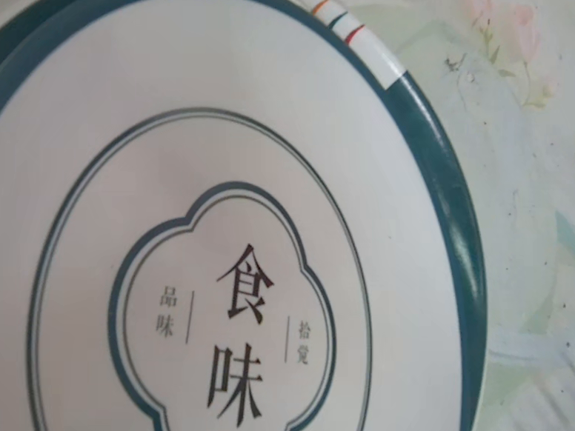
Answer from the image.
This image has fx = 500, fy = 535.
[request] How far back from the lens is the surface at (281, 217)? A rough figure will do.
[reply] 15 cm.
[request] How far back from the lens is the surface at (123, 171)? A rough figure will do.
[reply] 11 cm.
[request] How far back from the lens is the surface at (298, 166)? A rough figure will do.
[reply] 15 cm.
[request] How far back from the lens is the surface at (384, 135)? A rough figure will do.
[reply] 17 cm.
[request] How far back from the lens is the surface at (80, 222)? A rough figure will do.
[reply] 10 cm.
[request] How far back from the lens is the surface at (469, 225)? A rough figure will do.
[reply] 19 cm.
